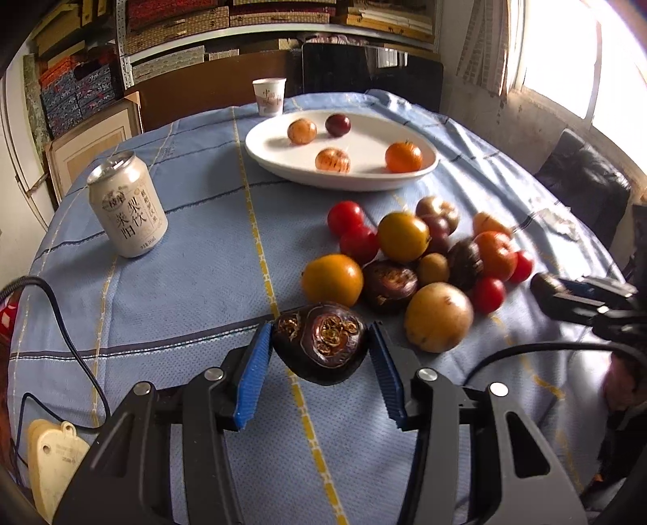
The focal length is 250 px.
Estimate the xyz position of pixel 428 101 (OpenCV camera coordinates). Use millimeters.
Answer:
(715, -1089, 1263)

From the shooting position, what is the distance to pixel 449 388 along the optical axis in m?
0.07

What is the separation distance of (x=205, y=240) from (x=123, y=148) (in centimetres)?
48.8

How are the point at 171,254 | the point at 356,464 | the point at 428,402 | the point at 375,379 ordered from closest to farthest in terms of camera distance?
the point at 428,402 → the point at 356,464 → the point at 375,379 → the point at 171,254

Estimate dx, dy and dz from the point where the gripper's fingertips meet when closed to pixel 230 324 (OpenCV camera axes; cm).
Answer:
(-6.1, 0.5, 3.0)

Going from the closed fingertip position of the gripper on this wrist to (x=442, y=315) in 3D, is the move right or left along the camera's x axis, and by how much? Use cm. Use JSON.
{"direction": "right", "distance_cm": 7.1}

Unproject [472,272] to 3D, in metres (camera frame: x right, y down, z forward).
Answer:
(0.113, 0.004, 0.160)

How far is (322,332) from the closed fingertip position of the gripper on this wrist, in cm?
1.8

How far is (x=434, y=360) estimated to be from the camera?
0.462ft

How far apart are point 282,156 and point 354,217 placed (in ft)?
0.56

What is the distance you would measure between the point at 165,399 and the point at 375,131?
434mm

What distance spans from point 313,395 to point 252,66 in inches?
54.62

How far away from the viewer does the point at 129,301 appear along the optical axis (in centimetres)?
16.4

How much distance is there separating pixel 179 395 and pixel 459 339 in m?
0.15

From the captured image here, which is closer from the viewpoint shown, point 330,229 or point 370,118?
point 330,229

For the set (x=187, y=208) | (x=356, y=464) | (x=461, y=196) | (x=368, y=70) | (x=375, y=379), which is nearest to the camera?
(x=356, y=464)

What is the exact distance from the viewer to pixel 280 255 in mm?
202

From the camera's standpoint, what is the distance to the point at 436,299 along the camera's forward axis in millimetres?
137

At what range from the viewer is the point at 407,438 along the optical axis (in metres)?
0.11

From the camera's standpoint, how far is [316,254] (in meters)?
0.20

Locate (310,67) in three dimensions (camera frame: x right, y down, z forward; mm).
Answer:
(-47, -1005, 958)

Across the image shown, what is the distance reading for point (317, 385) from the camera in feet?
0.44

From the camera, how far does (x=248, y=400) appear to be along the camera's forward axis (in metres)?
0.07

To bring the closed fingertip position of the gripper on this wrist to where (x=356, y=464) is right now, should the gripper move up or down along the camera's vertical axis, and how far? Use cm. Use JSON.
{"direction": "down", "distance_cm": 7.0}

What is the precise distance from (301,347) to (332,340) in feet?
0.05

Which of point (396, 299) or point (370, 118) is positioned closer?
point (396, 299)
